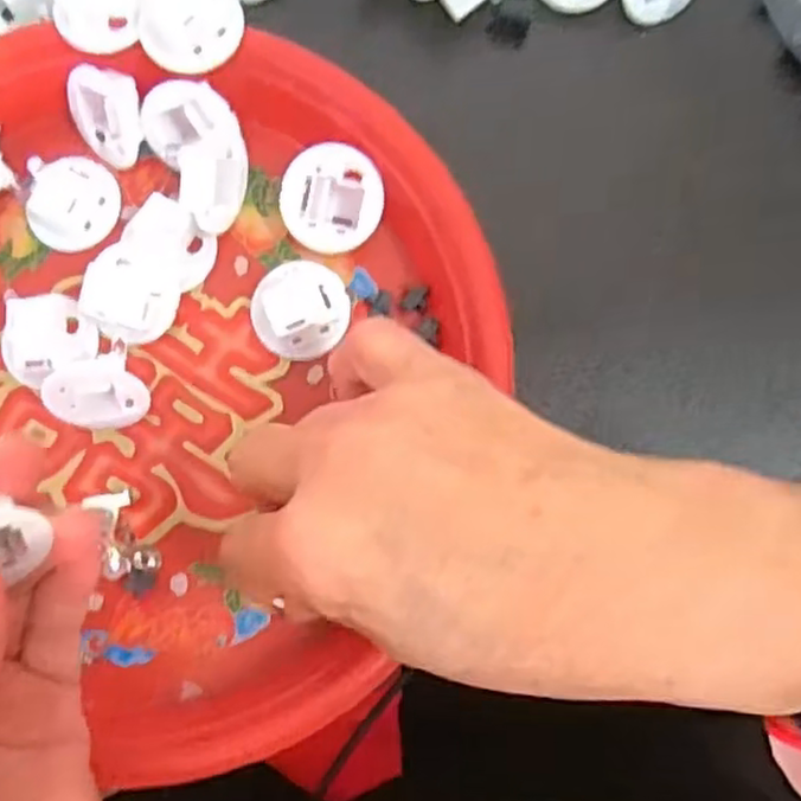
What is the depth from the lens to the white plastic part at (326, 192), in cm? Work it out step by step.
Edge pixels: (331, 142), (331, 256)
Physical size across the view ≈ 3.8 cm
Size in the image = 256 - 142 = 114 px
Focal length ≈ 830 px
Depth = focal length · physical size / size in the image = 830 · 3.8 / 114 = 27.7 cm
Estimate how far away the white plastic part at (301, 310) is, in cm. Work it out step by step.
Edge pixels: (301, 258), (301, 362)
Physical size across the view ≈ 3.5 cm
Size in the image = 362 - 258 = 104 px
Depth = focal length · physical size / size in the image = 830 · 3.5 / 104 = 27.9 cm
